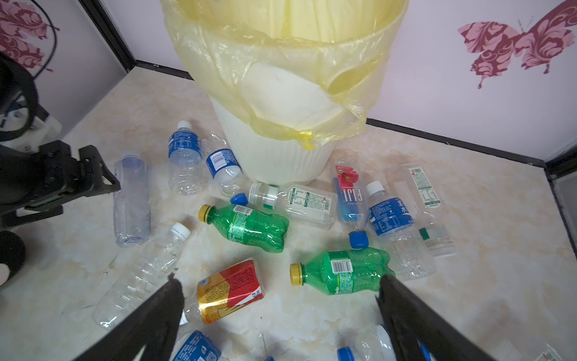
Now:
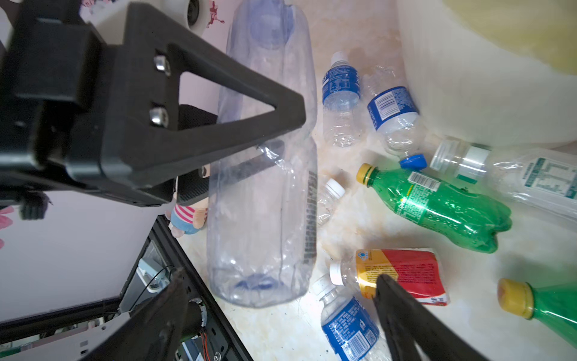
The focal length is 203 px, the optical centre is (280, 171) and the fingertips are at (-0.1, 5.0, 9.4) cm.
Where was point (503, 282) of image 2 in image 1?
[290, 267]
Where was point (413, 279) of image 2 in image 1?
[240, 284]
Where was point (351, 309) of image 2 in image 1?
[193, 340]
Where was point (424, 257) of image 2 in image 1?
[246, 264]
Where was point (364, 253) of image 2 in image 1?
[204, 280]
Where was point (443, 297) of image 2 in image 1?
[259, 289]
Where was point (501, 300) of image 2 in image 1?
[291, 279]
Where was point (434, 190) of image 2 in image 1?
[248, 214]
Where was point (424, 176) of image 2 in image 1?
[243, 207]
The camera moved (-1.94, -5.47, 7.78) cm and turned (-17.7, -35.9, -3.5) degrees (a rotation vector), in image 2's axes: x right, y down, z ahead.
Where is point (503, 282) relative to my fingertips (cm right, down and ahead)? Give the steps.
Same point in image 1: (290, 267)
Lens distortion: small
With the camera's turn undone = (290, 267) rotated by (17.7, 35.9, 3.5) degrees = (428, 215)
Disparity in x = 428 - 503 = -75 px
Pixels from centre = 428 - 280 = 148 px
Depth = (focal length × move right - pixels from centre × move ahead) / disparity = (203 × (-1.94) - 148 × 7.78) / (-75) = (-393.82 - 1151.44) / (-75) = -1545.26 / (-75) = 20.6 cm
Right of the camera ≈ 22.7 cm
Down from the camera ≈ 10.6 cm
From the fingertips = (right, down, depth) - fingertips = (22.7, 10.6, 20.6) - (-0.1, 5.0, 9.4) = (22.8, 5.6, 11.2) cm
Between the fingers? no
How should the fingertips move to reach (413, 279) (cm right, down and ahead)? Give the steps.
Same point in image 1: (240, 284)
Lens distortion: small
With the camera's turn undone = (240, 284) rotated by (17.7, 35.9, 3.5) degrees = (367, 217)
Disparity in y = 217 - 279 = -62 px
Pixels from centre = 217 - 171 = 46 px
Depth = (focal length × move down - pixels from centre × move ahead) / disparity = (203 × (-5.47) - 46 × 7.78) / (-62) = (-1110.41 - 357.88) / (-62) = -1468.29 / (-62) = 23.7 cm
Right of the camera ≈ 15.6 cm
Down from the camera ≈ 11.8 cm
From the fingertips = (right, down, depth) - fingertips = (15.6, 11.8, 23.7) - (-0.1, 5.0, 9.4) = (15.7, 6.8, 14.3) cm
Between the fingers? no
